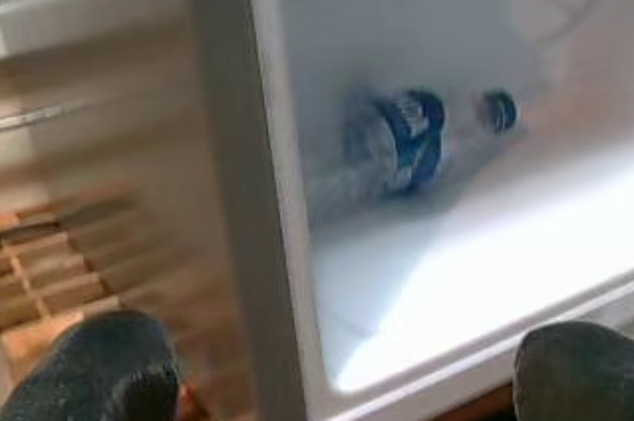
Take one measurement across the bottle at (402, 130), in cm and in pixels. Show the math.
Physical size: about 6.3 cm
Opposite edges: (392, 96), (421, 189)
Apparent size = sqrt((421 - 392)^2 + (189 - 96)^2) = 97 px
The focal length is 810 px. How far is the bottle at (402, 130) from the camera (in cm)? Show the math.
Depth = focal length * physical size / apparent size = 810 * 6.3 / 97 = 52.6 cm
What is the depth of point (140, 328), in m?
0.094
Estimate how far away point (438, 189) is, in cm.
53.3
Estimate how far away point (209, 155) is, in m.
0.295
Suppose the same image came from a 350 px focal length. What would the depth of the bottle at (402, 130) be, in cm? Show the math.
Depth = focal length * physical size / apparent size = 350 * 6.3 / 97 = 22.7 cm
